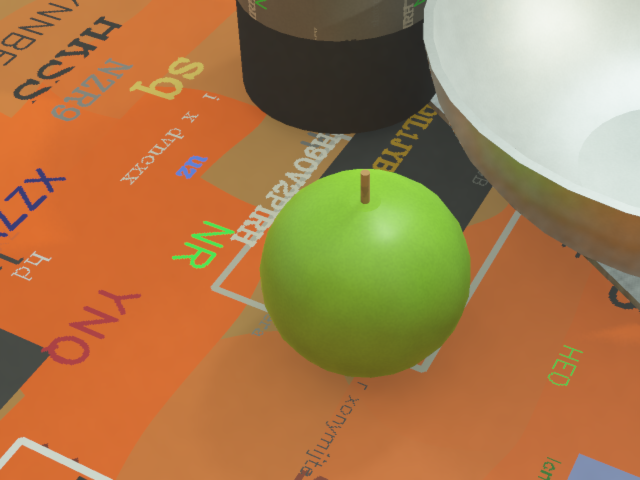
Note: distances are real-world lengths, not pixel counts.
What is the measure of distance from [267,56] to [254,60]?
0.40 inches

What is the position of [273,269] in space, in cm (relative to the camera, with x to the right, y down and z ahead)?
(-1.3, 0.8, 31.3)

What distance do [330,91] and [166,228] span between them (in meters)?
0.075

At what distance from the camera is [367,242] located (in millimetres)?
301

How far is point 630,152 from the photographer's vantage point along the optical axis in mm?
395

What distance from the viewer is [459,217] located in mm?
384

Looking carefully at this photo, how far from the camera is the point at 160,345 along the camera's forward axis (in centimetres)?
34.7

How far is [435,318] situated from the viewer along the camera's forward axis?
30.8cm

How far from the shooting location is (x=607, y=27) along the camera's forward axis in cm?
42.1

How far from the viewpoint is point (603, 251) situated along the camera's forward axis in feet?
1.026

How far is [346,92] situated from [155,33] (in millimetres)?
106

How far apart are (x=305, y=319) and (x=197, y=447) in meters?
0.049

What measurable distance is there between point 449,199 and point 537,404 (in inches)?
3.51

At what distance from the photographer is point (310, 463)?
12.41 inches

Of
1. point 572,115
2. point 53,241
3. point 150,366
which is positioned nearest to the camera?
point 150,366

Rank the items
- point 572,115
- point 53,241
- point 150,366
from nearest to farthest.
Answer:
point 150,366
point 53,241
point 572,115

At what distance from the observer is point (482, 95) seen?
1.269 ft

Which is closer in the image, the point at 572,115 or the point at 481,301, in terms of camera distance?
the point at 481,301

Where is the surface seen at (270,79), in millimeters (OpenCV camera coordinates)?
(-18, -57, 407)

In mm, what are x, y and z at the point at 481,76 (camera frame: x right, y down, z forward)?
(55, -56, 390)

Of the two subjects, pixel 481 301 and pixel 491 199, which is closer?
pixel 481 301

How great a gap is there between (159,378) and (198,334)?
2.0cm
